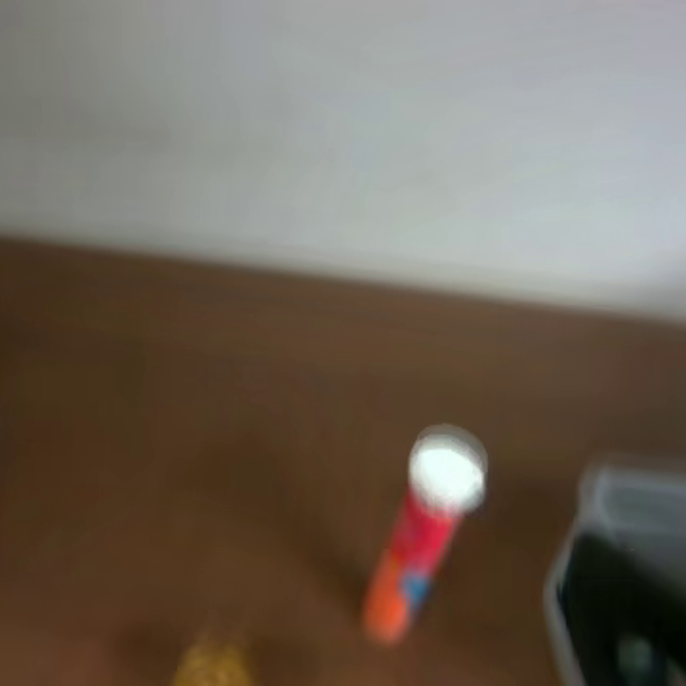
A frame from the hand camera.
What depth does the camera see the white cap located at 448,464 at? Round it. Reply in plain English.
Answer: Its depth is about 0.28m.
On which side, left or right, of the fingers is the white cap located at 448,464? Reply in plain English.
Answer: Confirmed: right.
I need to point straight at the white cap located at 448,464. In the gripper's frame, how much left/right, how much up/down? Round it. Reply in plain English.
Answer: Move the gripper 0.08m to the right and 0.10m down.
